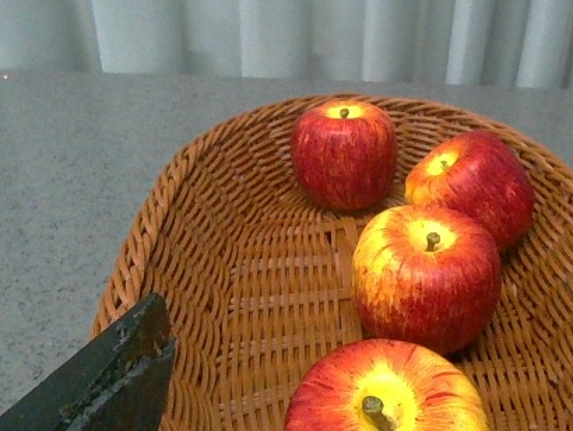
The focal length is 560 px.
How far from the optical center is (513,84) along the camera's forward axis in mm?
646

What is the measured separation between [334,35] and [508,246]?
425 millimetres

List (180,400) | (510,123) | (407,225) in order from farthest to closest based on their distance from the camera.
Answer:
(510,123)
(407,225)
(180,400)

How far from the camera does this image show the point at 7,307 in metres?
0.334

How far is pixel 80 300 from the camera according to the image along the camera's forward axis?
13.29 inches

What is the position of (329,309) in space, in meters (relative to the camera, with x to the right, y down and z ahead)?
(0.024, 0.051, 0.304)

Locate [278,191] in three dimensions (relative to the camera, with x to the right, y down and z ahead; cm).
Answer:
(-0.5, -1.8, 39.7)

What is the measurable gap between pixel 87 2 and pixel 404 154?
0.459 meters

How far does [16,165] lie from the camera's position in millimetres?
482

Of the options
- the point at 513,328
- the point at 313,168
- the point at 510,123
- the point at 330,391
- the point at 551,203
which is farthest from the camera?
the point at 510,123

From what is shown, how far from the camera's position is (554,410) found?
0.242 metres

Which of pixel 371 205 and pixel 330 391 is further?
pixel 371 205

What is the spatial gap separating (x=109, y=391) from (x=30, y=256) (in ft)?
1.070

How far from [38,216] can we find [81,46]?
0.372 m

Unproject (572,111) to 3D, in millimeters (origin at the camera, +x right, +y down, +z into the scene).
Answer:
(307, -111, 565)

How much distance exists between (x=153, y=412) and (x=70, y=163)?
42.5 centimetres

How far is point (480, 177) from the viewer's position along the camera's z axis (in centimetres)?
28.4

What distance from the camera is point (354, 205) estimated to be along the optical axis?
361 mm

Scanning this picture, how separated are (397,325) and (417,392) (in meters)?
0.057

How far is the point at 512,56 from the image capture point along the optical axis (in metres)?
0.634

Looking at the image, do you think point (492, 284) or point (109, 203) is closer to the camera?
point (492, 284)

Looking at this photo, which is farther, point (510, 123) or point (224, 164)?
point (510, 123)

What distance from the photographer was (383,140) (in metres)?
0.345
